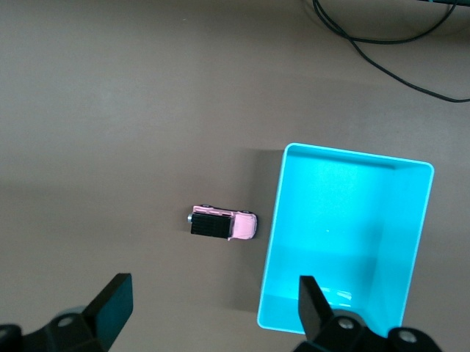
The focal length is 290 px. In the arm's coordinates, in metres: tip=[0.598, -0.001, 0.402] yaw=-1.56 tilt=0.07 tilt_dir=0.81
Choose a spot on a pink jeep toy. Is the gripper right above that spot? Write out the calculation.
Pink jeep toy: at (211, 221)
Going straight down, the gripper lands at: (240, 194)
Gap right in the picture ≈ -0.051 m
Gap up in the picture ≈ -0.042 m
Picture right, in the arm's axes = (cos(yaw), sin(yaw)) = (cos(-1.56), sin(-1.56)) = (0.011, -1.000)
Picture up, in the arm's axes = (-sin(yaw), cos(yaw)) = (1.000, 0.011)
Move = gap right * picture right + gap up * picture up = -0.051 * (0.011, -1.000) + (-0.042) * (1.000, 0.011) = (-0.043, 0.051) m
New position = tip + move = (0.598, -0.001) + (-0.043, 0.051) = (0.555, 0.050) m
Distance to move = sqrt((-0.043)^2 + 0.051^2) = 0.067 m
Lined up (within 0.02 m)? 0.067 >= 0.02, so no
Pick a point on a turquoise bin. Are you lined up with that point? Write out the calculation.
Turquoise bin: at (348, 219)
Going straight down, the gripper lands at: (240, 194)
Gap right in the picture ≈ 0.208 m
Gap up in the picture ≈ -0.049 m
Picture right, in the arm's axes = (cos(yaw), sin(yaw)) = (cos(-1.56), sin(-1.56)) = (0.011, -1.000)
Picture up, in the arm's axes = (-sin(yaw), cos(yaw)) = (1.000, 0.011)
Move = gap right * picture right + gap up * picture up = 0.208 * (0.011, -1.000) + (-0.049) * (1.000, 0.011) = (-0.047, -0.209) m
New position = tip + move = (0.598, -0.001) + (-0.047, -0.209) = (0.551, -0.210) m
Distance to move = sqrt((-0.047)^2 + (-0.209)^2) = 0.214 m
Lined up (within 0.02 m)? 0.214 >= 0.02, so no
